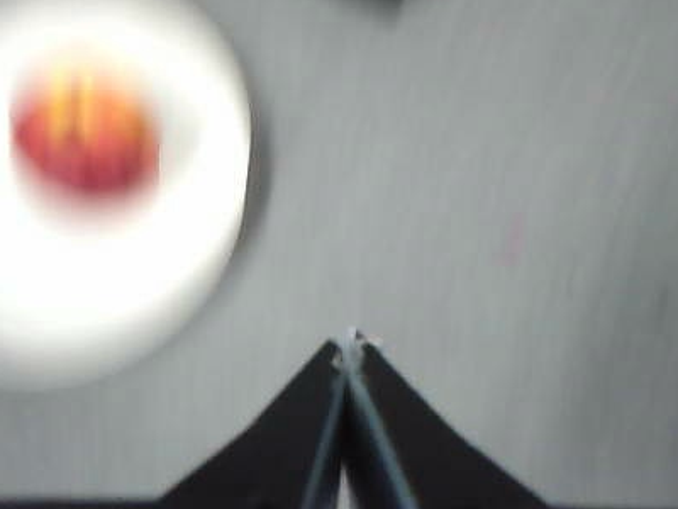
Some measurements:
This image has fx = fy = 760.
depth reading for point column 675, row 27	0.501 m.
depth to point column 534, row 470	0.399 m.
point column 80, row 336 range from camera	0.414 m.
